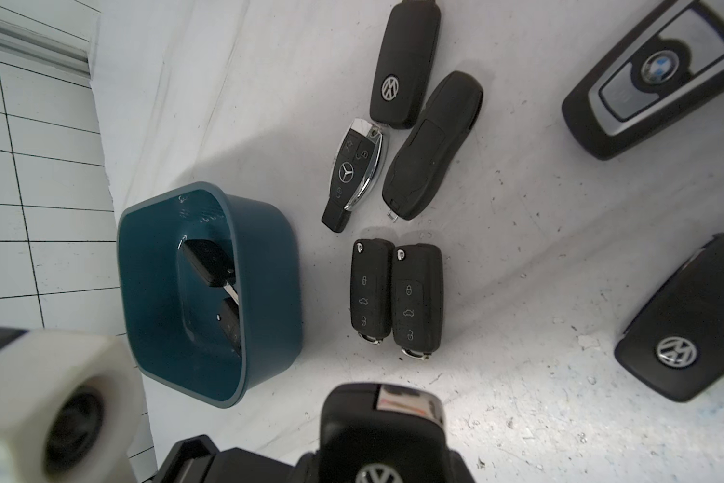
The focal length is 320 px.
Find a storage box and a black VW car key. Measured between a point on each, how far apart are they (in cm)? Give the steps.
Storage box: pixel (276, 276), depth ≈ 25.7 cm
Black VW car key: pixel (381, 476), depth ≈ 8.1 cm
Gap in the image plane ≈ 9.7 cm
Depth gap = 25.7 - 8.1 = 17.6 cm
Distance = √(gap in the image plane² + depth gap²) = √(9.7² + 17.6²) = 20.1 cm
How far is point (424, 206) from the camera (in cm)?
19.9
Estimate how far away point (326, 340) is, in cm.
27.5
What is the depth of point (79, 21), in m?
0.536
